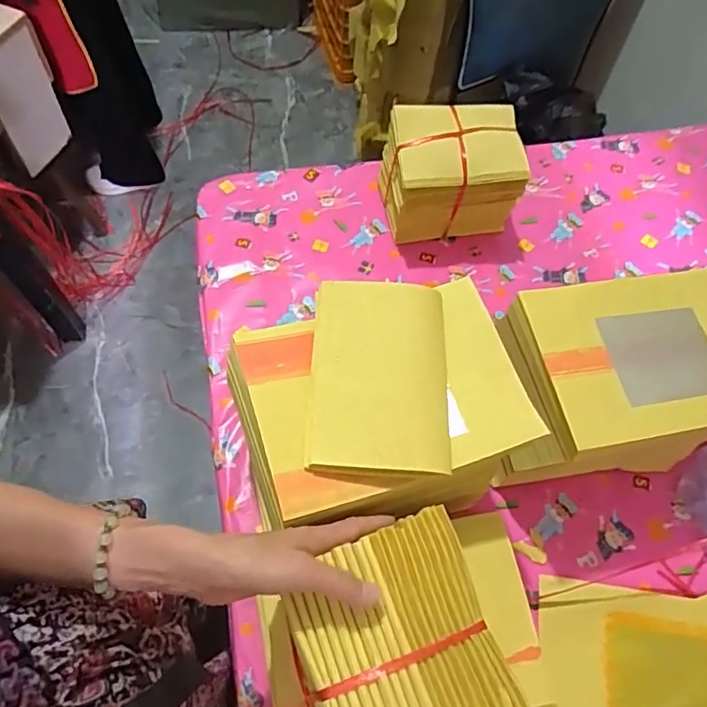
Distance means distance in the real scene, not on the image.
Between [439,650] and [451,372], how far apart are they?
0.22 metres

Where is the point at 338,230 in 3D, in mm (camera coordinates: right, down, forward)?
(-21, -173, 795)

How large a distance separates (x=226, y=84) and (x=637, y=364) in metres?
1.82

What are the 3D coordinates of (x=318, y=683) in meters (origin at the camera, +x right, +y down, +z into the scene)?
(-0.023, 0.219, 0.375)

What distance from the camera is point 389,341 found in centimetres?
49.9

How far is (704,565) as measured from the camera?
622mm

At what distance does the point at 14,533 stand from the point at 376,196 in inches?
25.05

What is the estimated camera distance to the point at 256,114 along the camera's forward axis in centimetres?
187.8

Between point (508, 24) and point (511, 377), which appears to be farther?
point (508, 24)

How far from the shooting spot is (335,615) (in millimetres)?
394

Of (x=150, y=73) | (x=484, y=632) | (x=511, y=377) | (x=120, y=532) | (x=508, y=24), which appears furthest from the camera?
(x=150, y=73)

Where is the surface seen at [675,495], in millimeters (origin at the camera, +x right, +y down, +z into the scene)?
(372, 164, 654)

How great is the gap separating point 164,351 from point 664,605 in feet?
4.21

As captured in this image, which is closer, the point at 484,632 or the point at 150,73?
the point at 484,632

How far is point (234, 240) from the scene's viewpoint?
0.78 m

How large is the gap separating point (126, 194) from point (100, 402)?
65.5 centimetres

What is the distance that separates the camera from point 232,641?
565 millimetres

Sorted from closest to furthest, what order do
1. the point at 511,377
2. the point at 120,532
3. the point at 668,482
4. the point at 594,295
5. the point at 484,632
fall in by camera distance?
the point at 120,532 < the point at 484,632 < the point at 511,377 < the point at 594,295 < the point at 668,482

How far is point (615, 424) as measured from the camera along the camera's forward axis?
0.49 m

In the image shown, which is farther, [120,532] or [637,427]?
[637,427]

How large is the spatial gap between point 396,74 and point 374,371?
4.130 feet

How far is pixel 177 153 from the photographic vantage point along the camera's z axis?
5.906 feet

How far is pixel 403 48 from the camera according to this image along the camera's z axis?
142.9 centimetres
